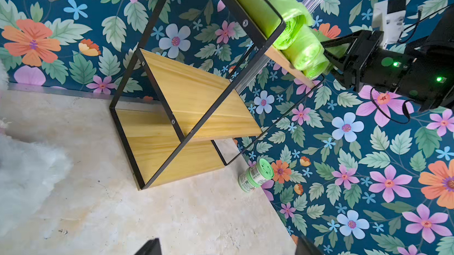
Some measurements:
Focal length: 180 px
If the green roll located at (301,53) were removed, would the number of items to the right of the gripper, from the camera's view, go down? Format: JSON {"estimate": "yes"}
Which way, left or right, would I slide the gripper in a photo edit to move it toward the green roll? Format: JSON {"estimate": "right"}
